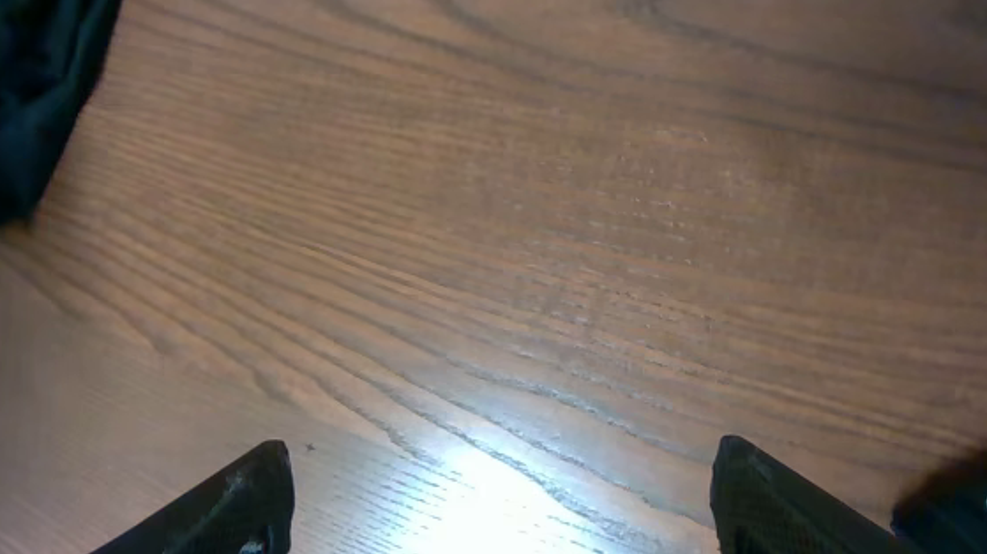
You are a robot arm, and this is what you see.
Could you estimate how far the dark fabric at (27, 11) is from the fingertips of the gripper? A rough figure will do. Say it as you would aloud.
Forty-four centimetres.
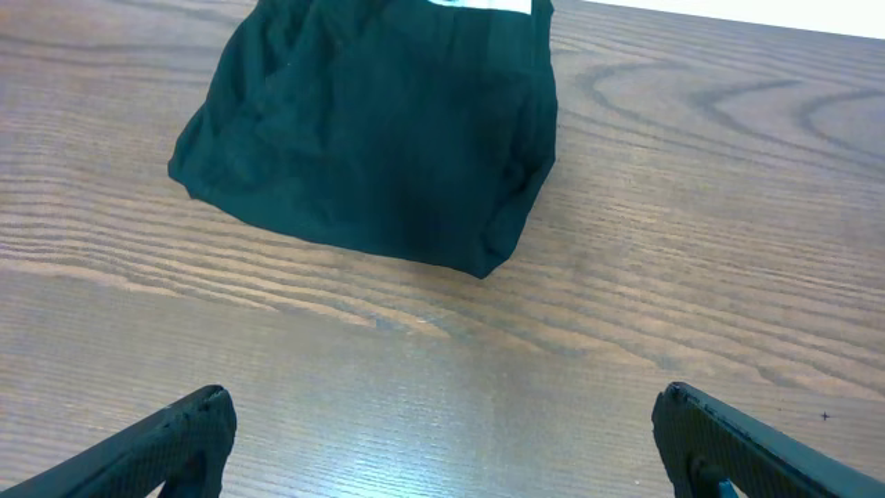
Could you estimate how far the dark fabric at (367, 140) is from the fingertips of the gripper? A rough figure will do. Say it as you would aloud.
Thirty-one centimetres.
